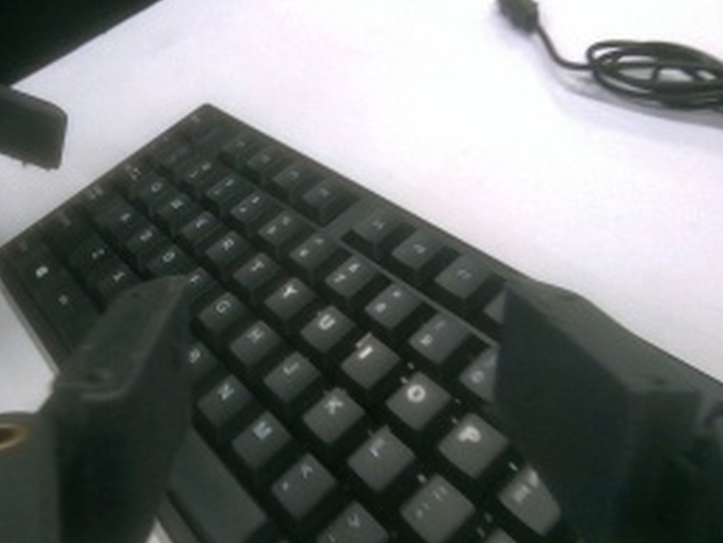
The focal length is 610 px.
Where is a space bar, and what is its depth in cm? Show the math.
Location: (229, 524)
Endpoints: (189, 523), (238, 484)
Size in pixels = sqrt((238 - 189)**2 + (523 - 484)**2) = 63 px
Real size ~ 1.7 cm
Distance from the camera = focal length * real size / size in pixels = 610 * 1.7 / 63 = 16.5 cm
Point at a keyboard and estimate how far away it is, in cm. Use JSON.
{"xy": [361, 505], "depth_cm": 15.9}
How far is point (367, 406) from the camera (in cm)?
17.4
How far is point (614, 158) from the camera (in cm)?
24.0
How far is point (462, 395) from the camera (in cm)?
16.7
